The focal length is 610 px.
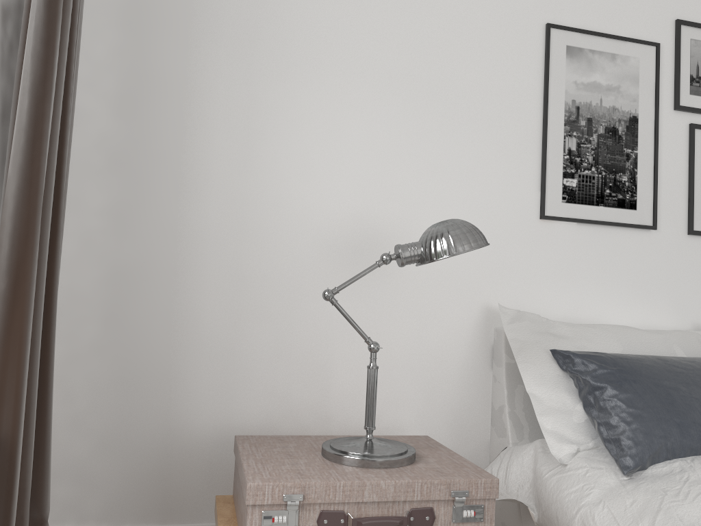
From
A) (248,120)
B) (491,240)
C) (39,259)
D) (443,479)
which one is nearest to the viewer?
(39,259)

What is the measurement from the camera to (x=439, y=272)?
2327 millimetres

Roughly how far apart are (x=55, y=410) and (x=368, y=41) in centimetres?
171

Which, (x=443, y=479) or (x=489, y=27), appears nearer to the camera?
(x=443, y=479)

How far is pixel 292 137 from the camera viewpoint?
87.3 inches

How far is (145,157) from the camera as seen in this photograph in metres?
2.09

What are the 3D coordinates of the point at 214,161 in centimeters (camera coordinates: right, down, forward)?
(-48, -36, 215)

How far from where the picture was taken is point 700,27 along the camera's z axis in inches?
105

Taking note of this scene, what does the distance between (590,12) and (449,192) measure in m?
1.02

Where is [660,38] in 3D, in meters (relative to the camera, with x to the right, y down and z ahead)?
(1.35, -0.98, 2.64)

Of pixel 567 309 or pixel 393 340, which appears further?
pixel 567 309

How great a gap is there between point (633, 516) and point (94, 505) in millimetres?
1628

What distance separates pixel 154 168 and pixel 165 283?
40 cm

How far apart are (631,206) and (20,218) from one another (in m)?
2.26

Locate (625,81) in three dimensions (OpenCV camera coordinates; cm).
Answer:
(116, -77, 257)

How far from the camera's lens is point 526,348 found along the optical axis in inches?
83.4

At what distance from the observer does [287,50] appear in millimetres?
2233

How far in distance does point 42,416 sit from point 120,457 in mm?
577

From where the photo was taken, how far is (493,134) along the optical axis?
7.93 ft

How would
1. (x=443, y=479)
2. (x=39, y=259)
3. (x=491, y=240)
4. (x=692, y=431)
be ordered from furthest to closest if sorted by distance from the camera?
(x=491, y=240) → (x=692, y=431) → (x=443, y=479) → (x=39, y=259)

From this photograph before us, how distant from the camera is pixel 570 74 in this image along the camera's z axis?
251 cm

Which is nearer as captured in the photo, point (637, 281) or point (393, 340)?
point (393, 340)

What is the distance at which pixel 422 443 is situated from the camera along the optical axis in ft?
6.34
